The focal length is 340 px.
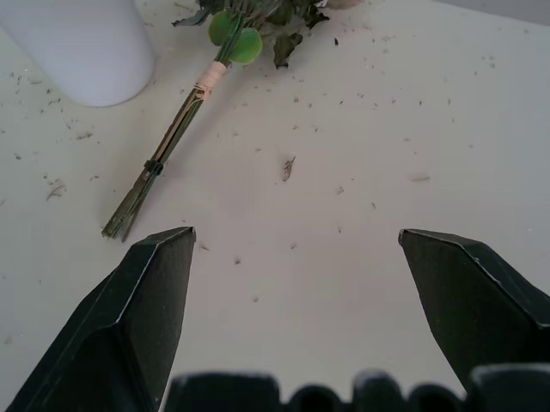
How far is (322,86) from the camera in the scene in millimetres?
272

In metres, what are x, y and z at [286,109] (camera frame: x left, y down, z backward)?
(-0.013, -0.074, -0.261)

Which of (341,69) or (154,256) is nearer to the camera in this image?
(154,256)

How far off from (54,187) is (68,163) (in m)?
0.019

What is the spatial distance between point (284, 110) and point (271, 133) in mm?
24

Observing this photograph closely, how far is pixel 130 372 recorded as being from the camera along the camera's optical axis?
62 mm

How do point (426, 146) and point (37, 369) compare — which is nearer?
point (37, 369)

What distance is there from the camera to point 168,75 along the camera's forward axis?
26.7 cm

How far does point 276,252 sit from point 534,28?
0.314 metres

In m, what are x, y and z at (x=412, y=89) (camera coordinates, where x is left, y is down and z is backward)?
(-0.116, -0.094, -0.273)

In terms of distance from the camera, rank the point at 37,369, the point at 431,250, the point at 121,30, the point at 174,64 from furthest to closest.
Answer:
the point at 174,64
the point at 121,30
the point at 431,250
the point at 37,369

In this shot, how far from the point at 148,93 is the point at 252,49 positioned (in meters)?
0.088

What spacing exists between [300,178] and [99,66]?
0.157m

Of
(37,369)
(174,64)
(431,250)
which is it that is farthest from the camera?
(174,64)

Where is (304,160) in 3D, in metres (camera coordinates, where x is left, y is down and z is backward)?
(-0.025, -0.032, -0.245)

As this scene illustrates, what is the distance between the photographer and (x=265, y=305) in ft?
0.668

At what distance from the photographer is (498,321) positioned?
6.4cm

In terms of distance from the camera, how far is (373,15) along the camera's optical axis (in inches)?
11.97

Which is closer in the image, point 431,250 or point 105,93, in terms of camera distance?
point 431,250

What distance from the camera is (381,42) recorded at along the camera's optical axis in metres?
0.292

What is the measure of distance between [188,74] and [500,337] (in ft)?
0.873

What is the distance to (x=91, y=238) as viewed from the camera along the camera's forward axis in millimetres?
217

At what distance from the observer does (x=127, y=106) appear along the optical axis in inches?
10.07
